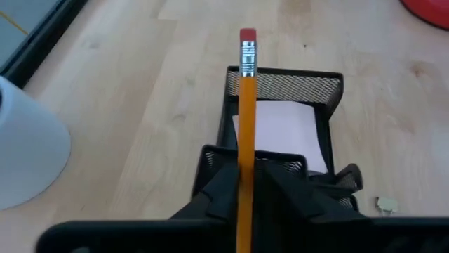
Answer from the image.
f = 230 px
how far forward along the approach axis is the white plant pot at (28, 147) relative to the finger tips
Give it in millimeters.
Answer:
68 mm
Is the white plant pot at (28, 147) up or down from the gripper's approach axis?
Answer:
down
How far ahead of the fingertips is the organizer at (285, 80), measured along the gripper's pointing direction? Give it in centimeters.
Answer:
10.9 cm
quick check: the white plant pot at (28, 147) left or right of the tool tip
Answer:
left
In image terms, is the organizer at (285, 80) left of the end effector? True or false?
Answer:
false
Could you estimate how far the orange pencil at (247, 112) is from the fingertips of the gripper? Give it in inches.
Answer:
1.2 in
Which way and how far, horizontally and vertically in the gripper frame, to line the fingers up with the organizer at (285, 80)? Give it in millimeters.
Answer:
right by 42 mm, then up by 27 mm
